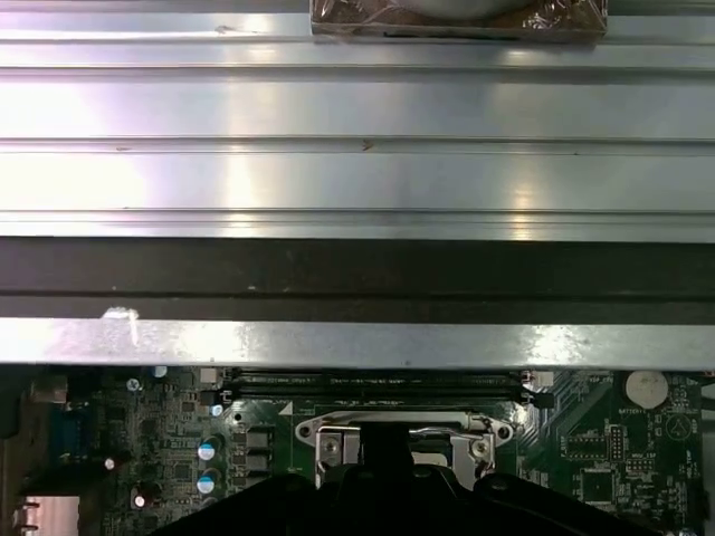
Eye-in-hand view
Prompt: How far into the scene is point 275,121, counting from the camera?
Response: About 240mm

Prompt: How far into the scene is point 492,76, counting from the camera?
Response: About 242mm

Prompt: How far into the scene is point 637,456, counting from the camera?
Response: About 209mm

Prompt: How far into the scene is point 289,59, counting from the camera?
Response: About 241mm

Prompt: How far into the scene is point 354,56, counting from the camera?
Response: About 241mm

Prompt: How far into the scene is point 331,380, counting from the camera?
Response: About 208mm

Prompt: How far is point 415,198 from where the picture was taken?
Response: About 246mm

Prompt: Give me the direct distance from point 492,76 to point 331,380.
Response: About 183mm

